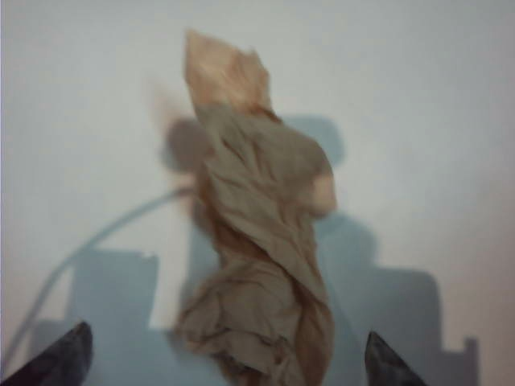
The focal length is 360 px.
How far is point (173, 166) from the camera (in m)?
0.177
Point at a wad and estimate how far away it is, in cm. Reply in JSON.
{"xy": [257, 240], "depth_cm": 14.2}
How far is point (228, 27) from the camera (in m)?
0.196
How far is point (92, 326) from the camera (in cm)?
16.0
